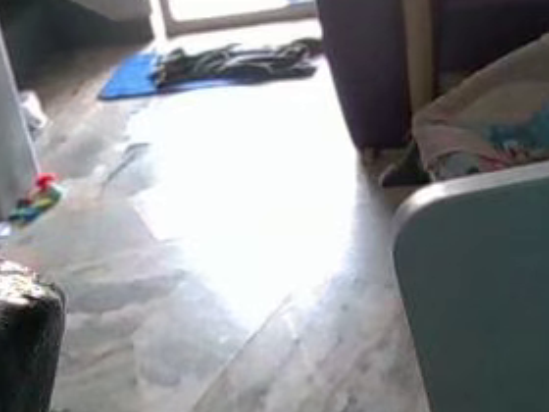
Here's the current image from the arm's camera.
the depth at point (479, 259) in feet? 1.5
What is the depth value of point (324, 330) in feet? 4.5
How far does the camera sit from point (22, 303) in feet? 0.3
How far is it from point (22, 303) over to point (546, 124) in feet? 5.0
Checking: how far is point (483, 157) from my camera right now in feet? 4.5
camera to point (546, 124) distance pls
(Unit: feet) 4.9
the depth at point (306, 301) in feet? 4.7
